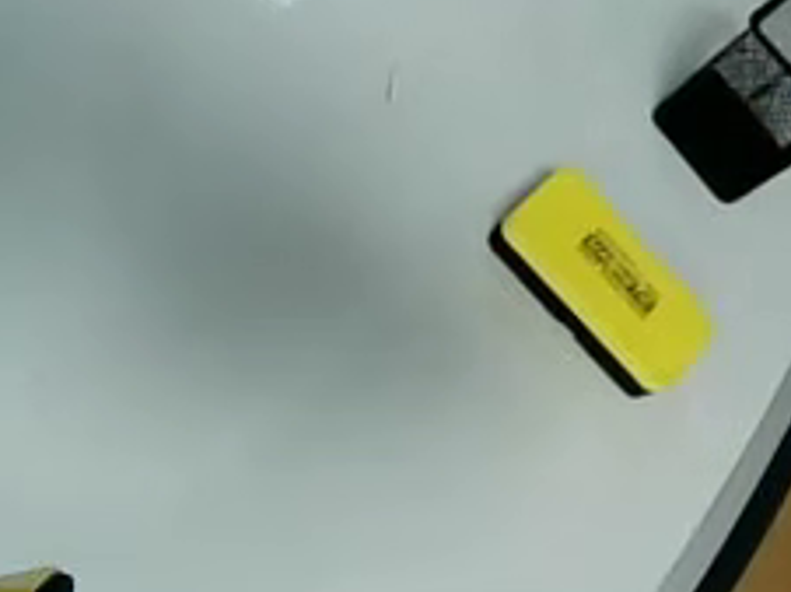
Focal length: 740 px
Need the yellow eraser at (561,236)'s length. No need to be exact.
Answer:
about 11 cm
